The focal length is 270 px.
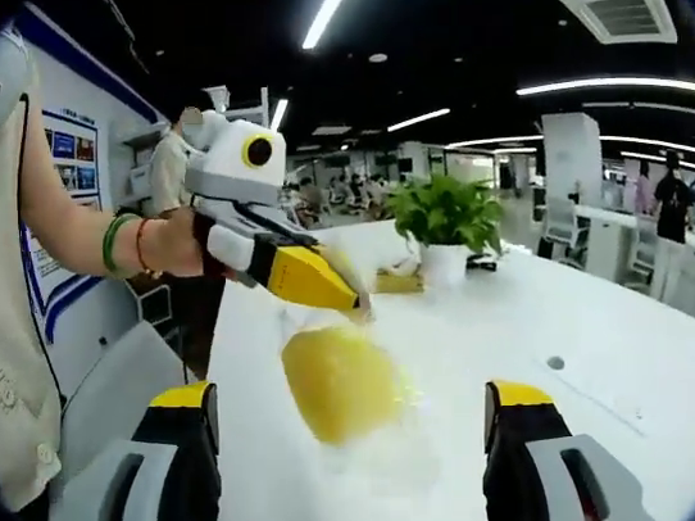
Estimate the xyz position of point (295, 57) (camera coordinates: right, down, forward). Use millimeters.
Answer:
(-637, -2486, 2582)

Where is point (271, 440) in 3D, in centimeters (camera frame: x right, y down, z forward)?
(-10.7, 25.0, 30.6)

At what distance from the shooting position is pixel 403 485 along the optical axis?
0.23 m

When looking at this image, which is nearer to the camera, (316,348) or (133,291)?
(316,348)

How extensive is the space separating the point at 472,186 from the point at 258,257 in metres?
0.69

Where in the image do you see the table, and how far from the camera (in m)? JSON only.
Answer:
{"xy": [452, 478], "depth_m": 0.223}

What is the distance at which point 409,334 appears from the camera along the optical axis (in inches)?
21.60

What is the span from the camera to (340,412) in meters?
0.13

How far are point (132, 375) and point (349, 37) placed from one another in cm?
333.0

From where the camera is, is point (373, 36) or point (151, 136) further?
point (373, 36)

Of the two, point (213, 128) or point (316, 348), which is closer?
point (316, 348)

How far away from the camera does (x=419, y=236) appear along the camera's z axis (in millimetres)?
757

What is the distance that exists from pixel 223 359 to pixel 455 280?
65.3cm

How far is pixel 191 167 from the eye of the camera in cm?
18.0

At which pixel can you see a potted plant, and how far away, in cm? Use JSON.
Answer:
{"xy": [450, 214], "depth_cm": 67.4}

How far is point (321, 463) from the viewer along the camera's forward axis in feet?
0.88

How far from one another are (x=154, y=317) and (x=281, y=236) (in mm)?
1914

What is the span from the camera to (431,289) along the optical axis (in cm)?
75.3

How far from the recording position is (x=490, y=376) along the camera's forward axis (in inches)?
15.04
